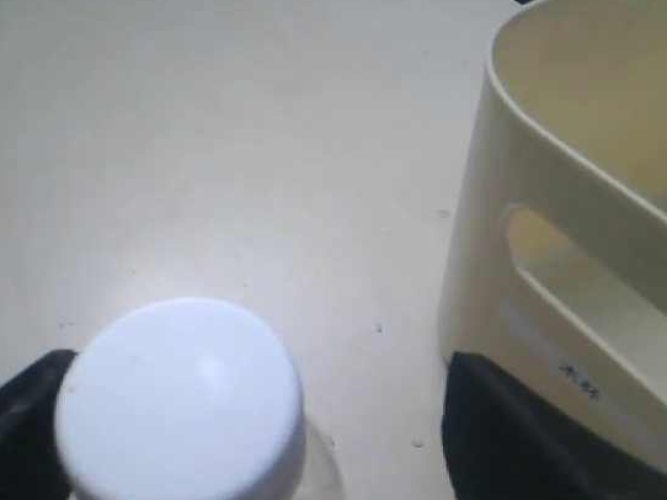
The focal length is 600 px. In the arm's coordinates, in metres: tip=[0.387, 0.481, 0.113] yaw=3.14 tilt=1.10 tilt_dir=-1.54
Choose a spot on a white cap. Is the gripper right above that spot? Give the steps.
White cap: at (181, 426)
Going straight down, the gripper lands at: (268, 393)
Gap right in the picture ≈ -0.010 m
Gap up in the picture ≈ -0.021 m
Picture right, in the arm's axes = (cos(yaw), sin(yaw)) = (cos(3.14), sin(3.14)) = (-1.000, 0.002)
Picture up, in the arm's axes = (-sin(yaw), cos(yaw)) = (-0.002, -1.000)
Move = gap right × picture right + gap up × picture up = -0.010 × (-1.000, 0.002) + (-0.021) × (-0.002, -1.000) = (0.010, 0.021) m
Goal = tip + move = (0.387, 0.481) + (0.010, 0.021) = (0.397, 0.502) m
Length of the move = √(0.010² + 0.021²) = 0.023 m
Lined up (within 0.02 m)? 0.023 ≥ 0.02, so no
